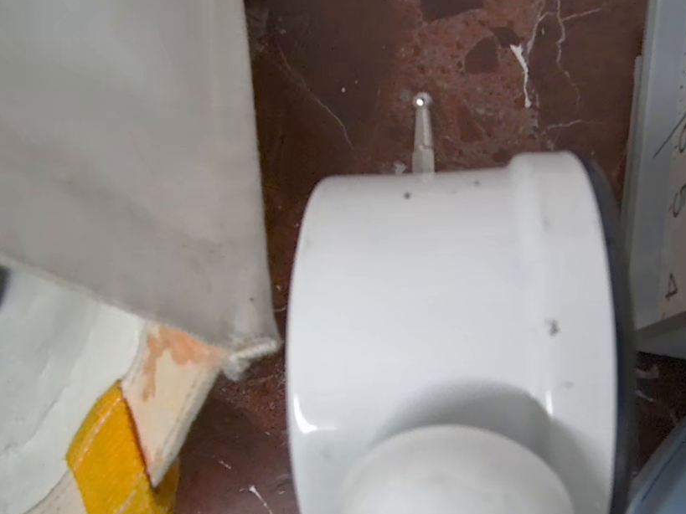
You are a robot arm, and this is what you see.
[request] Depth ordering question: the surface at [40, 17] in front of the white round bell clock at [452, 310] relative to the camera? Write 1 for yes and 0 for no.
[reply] 0
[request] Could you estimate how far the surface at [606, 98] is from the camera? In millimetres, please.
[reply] 224 millimetres
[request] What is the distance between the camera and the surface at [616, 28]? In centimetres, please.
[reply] 23.0 centimetres
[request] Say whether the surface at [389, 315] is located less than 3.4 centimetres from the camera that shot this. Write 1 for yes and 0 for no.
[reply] 0
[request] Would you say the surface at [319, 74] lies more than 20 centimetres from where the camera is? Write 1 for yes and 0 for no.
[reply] 1
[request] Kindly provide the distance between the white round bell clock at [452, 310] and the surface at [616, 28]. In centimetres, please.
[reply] 20.3 centimetres
